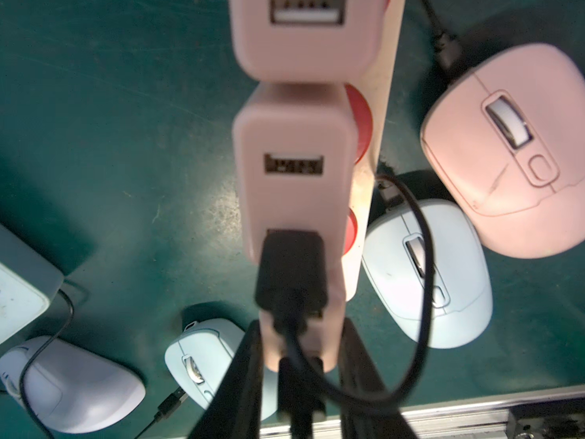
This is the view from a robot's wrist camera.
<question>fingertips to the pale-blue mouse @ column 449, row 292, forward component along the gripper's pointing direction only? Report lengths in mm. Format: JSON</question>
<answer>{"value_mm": 38}</answer>
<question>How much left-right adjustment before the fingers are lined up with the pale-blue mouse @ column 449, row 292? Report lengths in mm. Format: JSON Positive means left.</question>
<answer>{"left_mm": -74}</answer>
